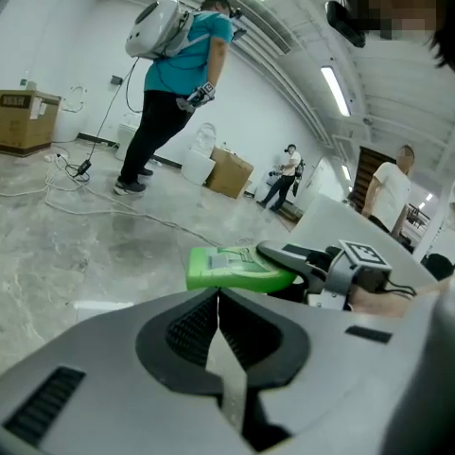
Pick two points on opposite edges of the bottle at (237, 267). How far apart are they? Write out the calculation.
True span ≈ 12.9 cm
Edges: (187, 265), (285, 270)
Span in pixels = sqrt((285 - 187)^2 + (270 - 265)^2) = 98 px
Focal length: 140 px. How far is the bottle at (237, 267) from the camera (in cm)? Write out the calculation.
Distance from the camera = focal length * true span / span in pixels = 140 * 12.9 / 98 = 18.4 cm
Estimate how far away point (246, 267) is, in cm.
17.8
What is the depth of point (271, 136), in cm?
298.0
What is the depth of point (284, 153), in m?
3.381
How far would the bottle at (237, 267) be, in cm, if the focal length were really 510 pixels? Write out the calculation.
Distance from the camera = focal length * true span / span in pixels = 510 * 12.9 / 98 = 67.1 cm
